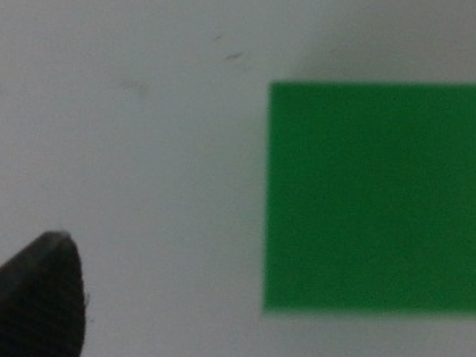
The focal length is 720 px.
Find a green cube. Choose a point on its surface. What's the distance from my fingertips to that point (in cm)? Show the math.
Where the fingertips would meet: at (300, 283), depth: about 11.9 cm
Green cube: at (378, 146), depth: about 16.1 cm
Ahead = object depth - fingertip depth = 16.1 - 11.9 = 4.2 cm
Right of the fingertips: about 2.0 cm
Down from the fingertips: about -1.9 cm
Total distance = sqrt(ahead^2 + right^2 + down^2) = sqrt(4.2^2 + 2.0^2 + (-1.9)^2) = 5.0 cm
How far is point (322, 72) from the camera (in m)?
0.21
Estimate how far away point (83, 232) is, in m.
0.21
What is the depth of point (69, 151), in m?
0.21
